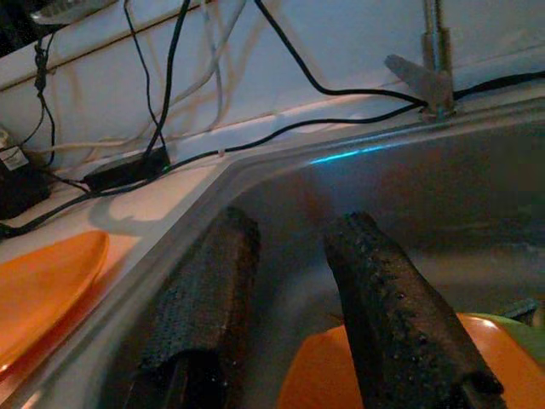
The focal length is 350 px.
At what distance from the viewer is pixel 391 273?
0.069 m

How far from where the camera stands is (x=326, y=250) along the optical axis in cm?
9.6

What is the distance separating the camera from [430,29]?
34.0 centimetres

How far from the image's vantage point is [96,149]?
58.1 centimetres

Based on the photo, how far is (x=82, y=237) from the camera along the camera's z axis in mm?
318

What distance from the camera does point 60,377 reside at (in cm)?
18.9

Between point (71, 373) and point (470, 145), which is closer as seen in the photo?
point (71, 373)

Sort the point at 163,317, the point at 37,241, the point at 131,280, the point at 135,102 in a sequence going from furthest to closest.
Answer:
1. the point at 135,102
2. the point at 37,241
3. the point at 131,280
4. the point at 163,317

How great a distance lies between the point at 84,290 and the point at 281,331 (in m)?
0.205

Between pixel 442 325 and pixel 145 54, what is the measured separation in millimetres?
508

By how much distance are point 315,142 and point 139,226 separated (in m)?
0.227

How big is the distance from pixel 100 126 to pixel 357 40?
1.369 ft

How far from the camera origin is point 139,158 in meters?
0.523

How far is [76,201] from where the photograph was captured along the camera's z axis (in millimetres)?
501

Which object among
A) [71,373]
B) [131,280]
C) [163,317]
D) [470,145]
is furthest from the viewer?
[470,145]

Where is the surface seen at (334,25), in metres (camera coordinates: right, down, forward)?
(0.074, -0.205, 0.393)

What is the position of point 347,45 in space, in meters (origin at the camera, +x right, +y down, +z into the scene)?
(0.090, -0.184, 0.400)

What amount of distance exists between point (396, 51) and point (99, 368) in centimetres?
41.1

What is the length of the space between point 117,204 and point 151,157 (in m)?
0.093

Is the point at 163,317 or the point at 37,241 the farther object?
the point at 37,241

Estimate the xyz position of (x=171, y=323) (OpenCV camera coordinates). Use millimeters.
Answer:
(-18, 22, 60)

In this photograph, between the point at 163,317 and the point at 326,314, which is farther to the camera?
the point at 326,314

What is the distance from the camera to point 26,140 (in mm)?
618
